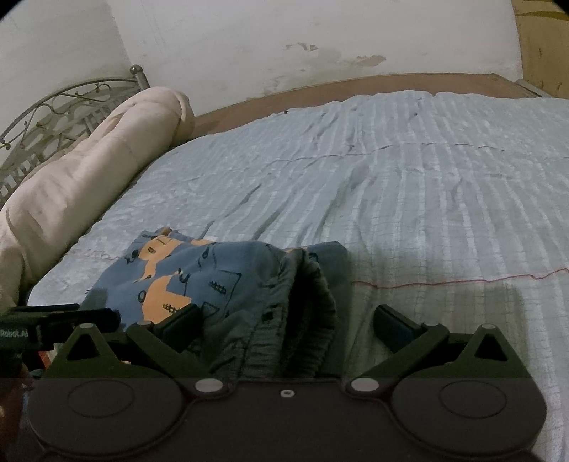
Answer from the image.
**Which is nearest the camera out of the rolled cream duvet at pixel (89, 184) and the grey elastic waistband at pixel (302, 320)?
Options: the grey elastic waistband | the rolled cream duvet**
the grey elastic waistband

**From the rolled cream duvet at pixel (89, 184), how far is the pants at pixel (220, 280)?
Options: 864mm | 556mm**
556mm

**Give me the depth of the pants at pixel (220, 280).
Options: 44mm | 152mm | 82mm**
152mm

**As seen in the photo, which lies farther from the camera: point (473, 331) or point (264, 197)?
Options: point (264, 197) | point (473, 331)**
point (264, 197)

